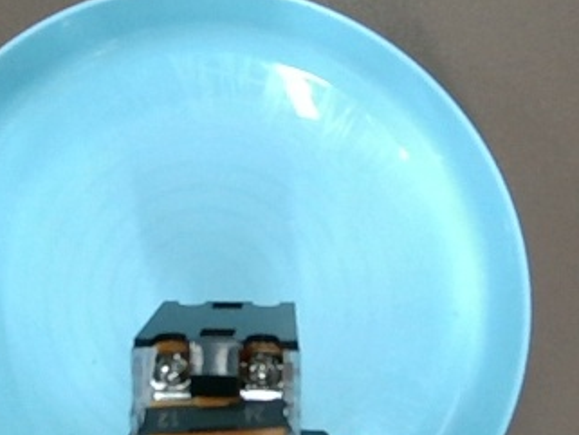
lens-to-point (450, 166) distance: 20.1 cm
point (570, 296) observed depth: 21.6 cm
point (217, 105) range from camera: 20.6 cm
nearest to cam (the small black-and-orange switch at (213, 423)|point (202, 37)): the small black-and-orange switch at (213, 423)
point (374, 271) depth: 21.1 cm
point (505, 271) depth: 20.0 cm
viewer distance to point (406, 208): 20.7 cm
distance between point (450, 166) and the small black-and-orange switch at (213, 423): 10.9 cm
